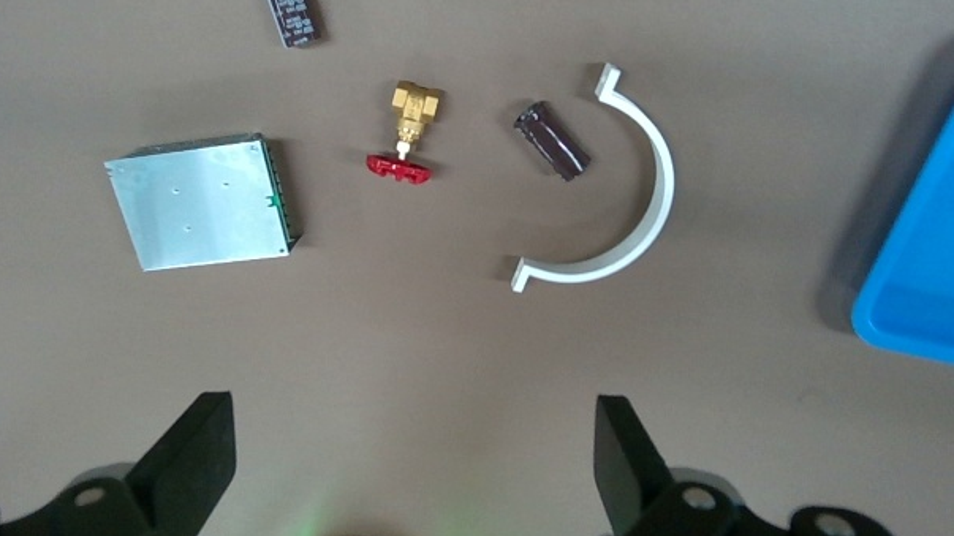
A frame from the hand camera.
Gripper pointing at the dark electrolytic capacitor at (537, 122) with under 0.05 m of offset from its axis?
no

In this picture, the grey metal box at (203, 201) is left of the gripper or right?
Should be left.

Robot self-check: advance 0.2 m in gripper direction; still short of the dark electrolytic capacitor at (537, 122)?
yes

Tell me whether the grey metal box is above or below the gripper axis in the wrist view, and how far. I need it in m. Roughly is fine.
Just 0.03 m up.

How far in front of the tool tip does the grey metal box sit along the tool axis, ignoring sideways offset (m)? Roughly is fine.
0.33 m from the fingertips.

